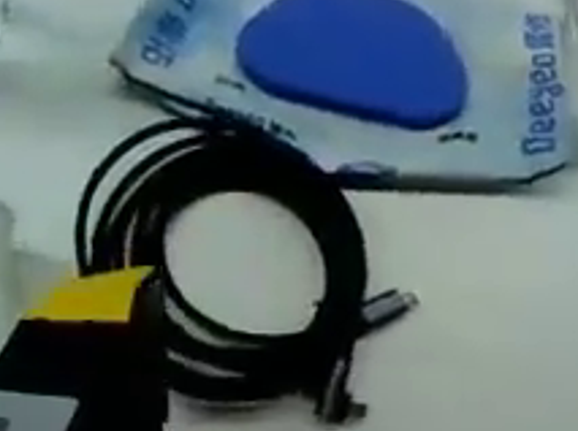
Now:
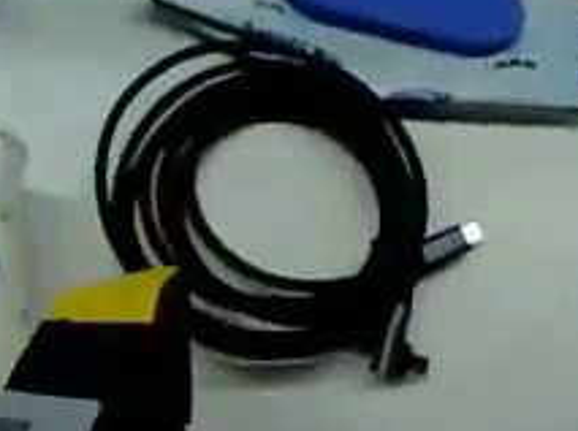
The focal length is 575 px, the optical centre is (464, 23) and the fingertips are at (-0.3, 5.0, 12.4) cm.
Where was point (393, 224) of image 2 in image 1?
[336, 287]
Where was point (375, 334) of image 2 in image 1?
[319, 384]
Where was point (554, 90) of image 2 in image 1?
[495, 162]
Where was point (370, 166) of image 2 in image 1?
[318, 235]
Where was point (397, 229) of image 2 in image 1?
[340, 292]
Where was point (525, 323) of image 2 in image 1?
[461, 376]
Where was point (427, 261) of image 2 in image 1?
[367, 321]
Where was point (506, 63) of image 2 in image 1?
[449, 136]
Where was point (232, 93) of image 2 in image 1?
[196, 164]
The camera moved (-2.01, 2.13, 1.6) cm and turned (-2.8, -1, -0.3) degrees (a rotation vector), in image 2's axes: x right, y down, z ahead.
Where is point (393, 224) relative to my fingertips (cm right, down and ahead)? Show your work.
In image 1: (336, 287)
Lens distortion: too large to triangulate
Estimated depth ≈ 17.7 cm
Right of the camera ≈ -2.3 cm
Down from the camera ≈ 6.5 cm
From the fingertips = (right, down, depth) - fingertips = (-2.3, 6.5, 17.7) - (-0.3, 5.0, 12.4) = (-2.0, 1.5, 5.3) cm
Would closing now pinch that exact spot? no
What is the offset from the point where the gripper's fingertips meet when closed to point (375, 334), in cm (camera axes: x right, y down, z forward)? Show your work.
In image 1: (319, 384)
Lens distortion: too large to triangulate
Estimated depth ≈ 15.7 cm
Right of the camera ≈ -2.7 cm
Down from the camera ≈ 9.6 cm
From the fingertips = (right, down, depth) - fingertips = (-2.7, 9.6, 15.7) - (-0.3, 5.0, 12.4) = (-2.4, 4.6, 3.3) cm
Would closing now pinch that exact spot? no
